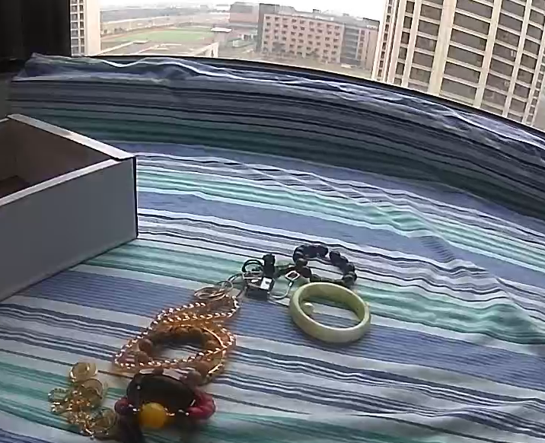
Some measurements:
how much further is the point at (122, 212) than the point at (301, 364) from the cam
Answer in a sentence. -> The point at (122, 212) sits 11.8 centimetres further back.
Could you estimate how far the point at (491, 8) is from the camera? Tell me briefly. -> Maybe 83.8 centimetres.
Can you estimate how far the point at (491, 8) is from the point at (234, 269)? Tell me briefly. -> Around 80.1 centimetres.
